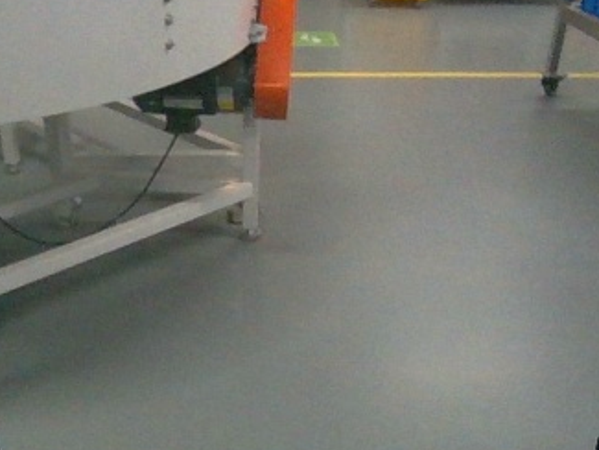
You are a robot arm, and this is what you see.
Q: How far away does the surface at (279, 89) sit from the point where this was shot?
A: 180 cm
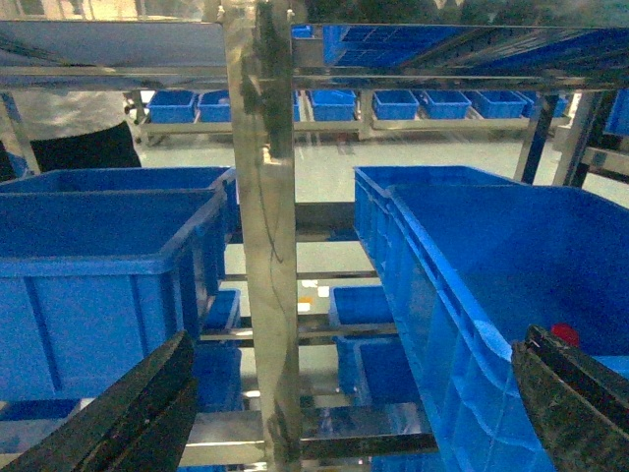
Q: How far away does the surface at (183, 427) sit from the point where this was shot?
A: 9 cm
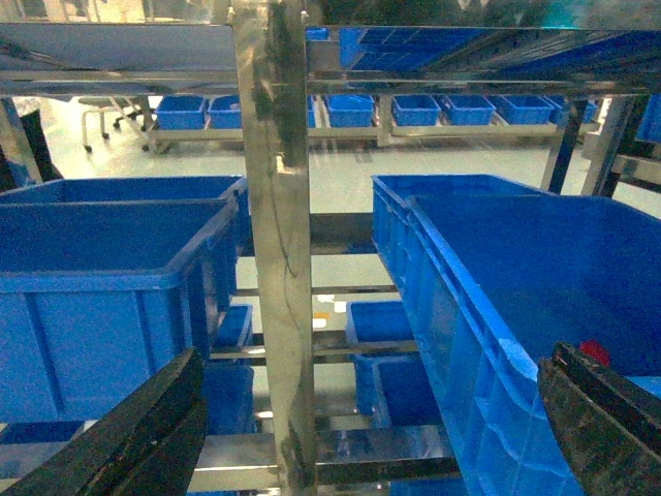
Q: How far away does the surface at (429, 338) sit from the point where this was shot?
A: 52 cm
